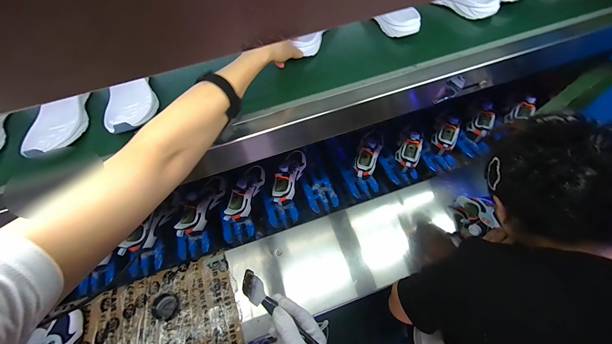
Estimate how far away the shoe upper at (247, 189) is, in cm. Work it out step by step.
Opposite edges: (258, 165), (232, 219)
Physical span ≈ 18.5 cm
Apparent span = √((258 - 232)² + (219 - 165)²) = 60 px
Focal length ≈ 260 px
Distance from the camera = focal length · physical span / apparent span = 260 · 18.5 / 60 = 80.2 cm
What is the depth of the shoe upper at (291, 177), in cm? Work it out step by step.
Opposite edges: (300, 149), (278, 203)
Physical span ≈ 18.5 cm
Apparent span = √((300 - 278)² + (203 - 149)²) = 58 px
Distance from the camera = focal length · physical span / apparent span = 260 · 18.5 / 58 = 82.9 cm
